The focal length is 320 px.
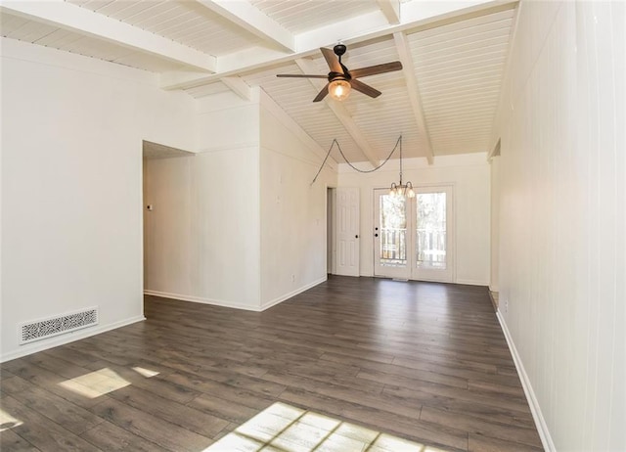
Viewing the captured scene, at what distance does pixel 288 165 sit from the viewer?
5.76 meters

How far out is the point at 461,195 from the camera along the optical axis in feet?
22.7

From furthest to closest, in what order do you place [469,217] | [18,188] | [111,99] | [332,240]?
[332,240] > [469,217] > [111,99] > [18,188]

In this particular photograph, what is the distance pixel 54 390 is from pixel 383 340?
3152 millimetres

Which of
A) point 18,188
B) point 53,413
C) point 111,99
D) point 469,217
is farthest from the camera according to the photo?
point 469,217

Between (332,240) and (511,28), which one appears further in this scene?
(332,240)

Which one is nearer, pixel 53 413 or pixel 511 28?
pixel 53 413

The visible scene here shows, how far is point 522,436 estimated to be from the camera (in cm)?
208

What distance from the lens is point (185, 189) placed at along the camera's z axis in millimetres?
5504

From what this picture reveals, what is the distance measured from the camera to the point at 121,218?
4.32 meters

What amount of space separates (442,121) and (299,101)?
2458 mm

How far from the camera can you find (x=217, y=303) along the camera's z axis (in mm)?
5250

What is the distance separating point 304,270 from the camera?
20.8ft

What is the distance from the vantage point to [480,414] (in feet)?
7.58

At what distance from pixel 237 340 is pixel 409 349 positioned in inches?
76.7

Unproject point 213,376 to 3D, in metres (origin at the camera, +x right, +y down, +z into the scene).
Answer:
(-0.90, 1.37, 2.91)

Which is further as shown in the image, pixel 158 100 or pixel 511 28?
pixel 158 100

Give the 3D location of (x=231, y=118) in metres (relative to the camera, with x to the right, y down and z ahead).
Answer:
(-1.31, -1.72, 5.12)

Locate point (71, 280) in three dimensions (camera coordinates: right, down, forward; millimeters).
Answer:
(-2851, 642, 3783)

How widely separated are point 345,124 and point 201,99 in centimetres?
246

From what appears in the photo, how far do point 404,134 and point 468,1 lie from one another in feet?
10.2

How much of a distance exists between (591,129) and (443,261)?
604cm

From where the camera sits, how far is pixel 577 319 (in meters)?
1.56
